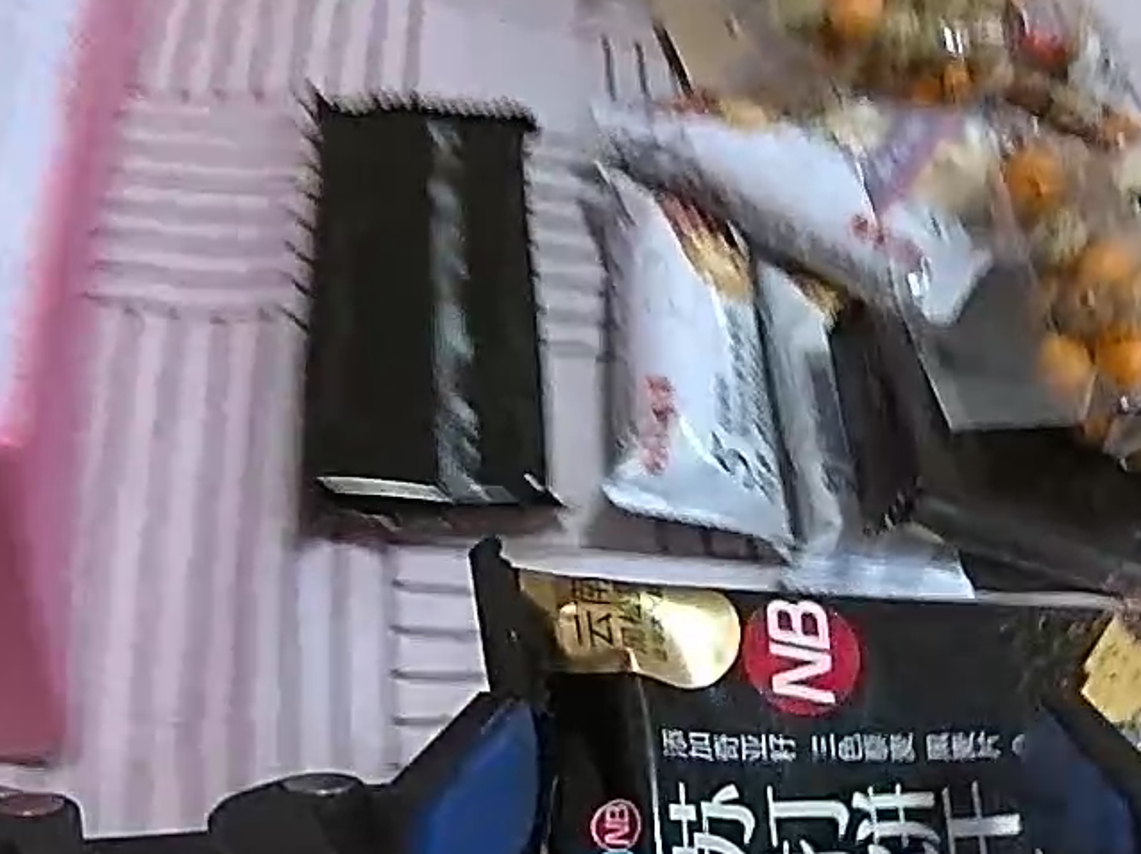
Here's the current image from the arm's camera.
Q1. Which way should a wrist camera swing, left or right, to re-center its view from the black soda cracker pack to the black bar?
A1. left

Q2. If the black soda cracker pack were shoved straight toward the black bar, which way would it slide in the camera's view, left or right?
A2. left

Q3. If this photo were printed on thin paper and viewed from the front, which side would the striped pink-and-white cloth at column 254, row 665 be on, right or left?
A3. left

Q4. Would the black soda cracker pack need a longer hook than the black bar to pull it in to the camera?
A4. no

